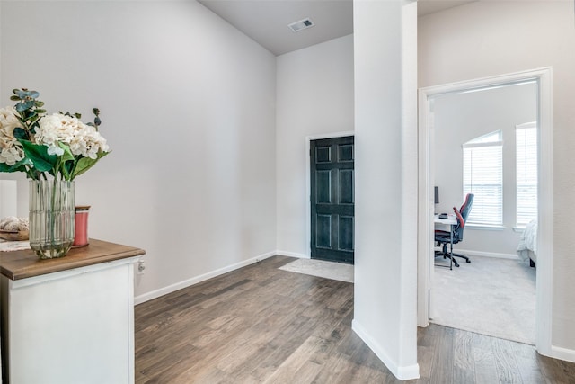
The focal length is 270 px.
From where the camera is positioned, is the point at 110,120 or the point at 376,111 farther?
the point at 110,120

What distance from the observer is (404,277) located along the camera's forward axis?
71.9 inches

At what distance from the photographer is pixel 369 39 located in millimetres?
2201

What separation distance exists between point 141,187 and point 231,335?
1.82 m

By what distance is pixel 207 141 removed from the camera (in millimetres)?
3797

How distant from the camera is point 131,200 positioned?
2920mm

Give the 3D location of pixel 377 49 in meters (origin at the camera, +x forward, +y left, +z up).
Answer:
(2.09, -0.69, 1.08)

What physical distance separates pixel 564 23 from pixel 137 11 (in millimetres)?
3901

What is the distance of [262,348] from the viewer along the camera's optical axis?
7.12ft

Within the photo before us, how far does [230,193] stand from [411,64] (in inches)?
119

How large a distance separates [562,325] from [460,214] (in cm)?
272

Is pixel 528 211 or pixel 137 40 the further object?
pixel 528 211

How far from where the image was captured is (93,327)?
120 cm

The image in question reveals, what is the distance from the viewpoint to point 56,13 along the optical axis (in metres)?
2.38

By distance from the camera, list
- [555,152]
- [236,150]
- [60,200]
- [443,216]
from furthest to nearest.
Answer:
[443,216], [236,150], [555,152], [60,200]

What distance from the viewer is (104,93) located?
8.87 ft

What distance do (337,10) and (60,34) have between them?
3.23 metres

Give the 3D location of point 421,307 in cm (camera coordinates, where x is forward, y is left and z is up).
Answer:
(258, -126, -108)

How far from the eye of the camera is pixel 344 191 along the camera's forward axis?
4.58 metres

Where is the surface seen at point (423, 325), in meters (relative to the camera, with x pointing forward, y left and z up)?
(2.56, -1.27, -1.24)

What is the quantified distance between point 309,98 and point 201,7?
2.12 metres

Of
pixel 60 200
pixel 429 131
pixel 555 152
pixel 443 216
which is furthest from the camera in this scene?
pixel 443 216
